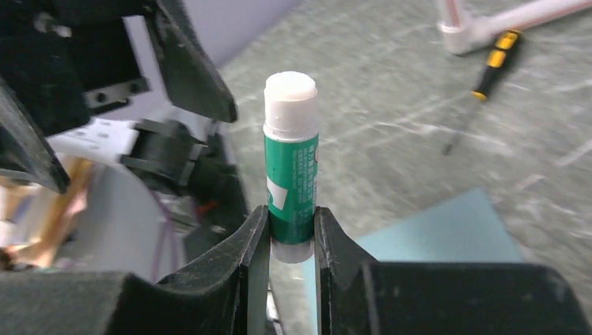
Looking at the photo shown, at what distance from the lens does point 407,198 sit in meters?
0.380

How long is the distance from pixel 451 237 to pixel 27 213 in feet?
2.461

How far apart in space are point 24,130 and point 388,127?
37.6cm

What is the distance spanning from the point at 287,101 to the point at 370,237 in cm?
30.6

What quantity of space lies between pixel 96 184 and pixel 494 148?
29.52 inches

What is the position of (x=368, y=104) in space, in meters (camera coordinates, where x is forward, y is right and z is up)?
(0.467, 0.099, 0.086)

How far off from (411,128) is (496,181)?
11.6 cm

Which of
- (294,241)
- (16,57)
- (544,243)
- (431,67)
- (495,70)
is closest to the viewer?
(294,241)

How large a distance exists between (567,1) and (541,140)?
0.514 feet

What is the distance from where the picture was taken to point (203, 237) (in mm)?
520

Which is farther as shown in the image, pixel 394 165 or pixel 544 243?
pixel 394 165

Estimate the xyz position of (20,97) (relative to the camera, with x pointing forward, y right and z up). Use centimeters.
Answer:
(17.2, -13.4, 3.4)

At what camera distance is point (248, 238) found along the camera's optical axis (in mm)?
104

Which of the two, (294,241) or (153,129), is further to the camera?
(153,129)

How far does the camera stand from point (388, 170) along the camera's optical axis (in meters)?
0.409

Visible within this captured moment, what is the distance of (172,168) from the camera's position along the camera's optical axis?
43.6cm

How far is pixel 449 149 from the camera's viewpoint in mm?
379

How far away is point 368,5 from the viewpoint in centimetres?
55.1

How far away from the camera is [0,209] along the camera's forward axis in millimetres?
2557

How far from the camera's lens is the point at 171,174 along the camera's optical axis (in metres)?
0.433

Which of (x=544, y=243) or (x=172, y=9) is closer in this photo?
(x=172, y=9)

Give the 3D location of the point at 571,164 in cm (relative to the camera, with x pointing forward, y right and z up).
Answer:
(30.9, 25.8, 0.3)

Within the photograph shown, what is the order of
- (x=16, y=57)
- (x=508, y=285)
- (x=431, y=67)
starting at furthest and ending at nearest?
(x=431, y=67), (x=16, y=57), (x=508, y=285)
